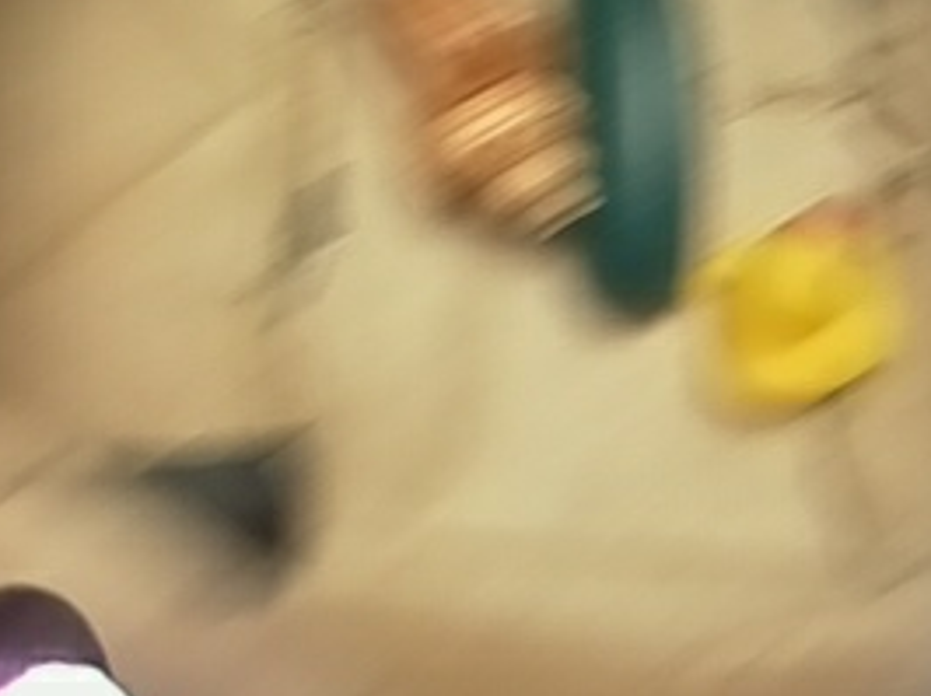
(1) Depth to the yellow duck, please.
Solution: 8.6in
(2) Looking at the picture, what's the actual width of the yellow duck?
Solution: 1.6in
